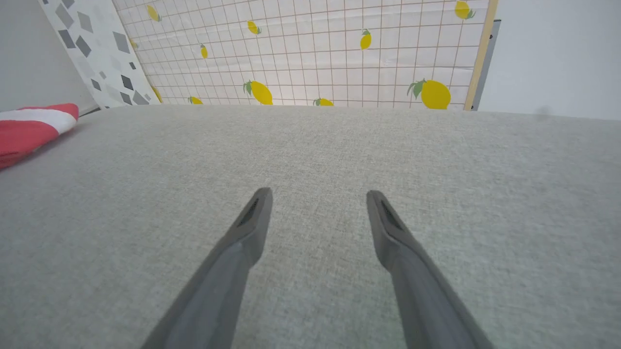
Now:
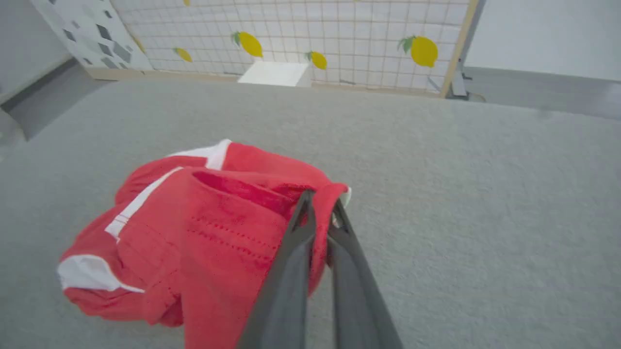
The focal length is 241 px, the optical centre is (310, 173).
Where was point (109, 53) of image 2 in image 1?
[129, 102]
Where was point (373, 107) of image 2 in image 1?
[387, 111]
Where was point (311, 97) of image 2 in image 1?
[312, 106]
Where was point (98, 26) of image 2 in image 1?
[122, 76]
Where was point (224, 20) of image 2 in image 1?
[238, 70]
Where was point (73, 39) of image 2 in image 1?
[99, 88]
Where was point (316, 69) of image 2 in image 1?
hidden
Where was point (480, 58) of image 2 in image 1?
[494, 106]
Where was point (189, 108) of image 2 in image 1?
[170, 118]
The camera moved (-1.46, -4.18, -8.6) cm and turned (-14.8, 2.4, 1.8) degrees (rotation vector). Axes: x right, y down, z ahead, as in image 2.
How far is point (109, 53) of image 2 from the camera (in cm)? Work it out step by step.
Same point in image 1: (129, 102)
Lens distortion: too large to triangulate
Depth by eye ≈ 110.1 cm
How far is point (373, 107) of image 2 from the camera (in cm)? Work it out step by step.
Same point in image 1: (387, 111)
Lens distortion: small
Corrected for the turn = (387, 111) rotated by (14.8, -2.4, -1.8) degrees = (381, 37)
Parallax in y = 37 - 107 = -70 px
Pixels from centre = 37 - 173 = -136 px
Depth = (focal length · move down - pixels from centre · move ahead) / parallax = (241 · (-4.18) - (-136) · (-8.6)) / (-70) = (-1007.38 - 1169.6) / (-70) = -2176.98 / (-70) = 31.1 cm
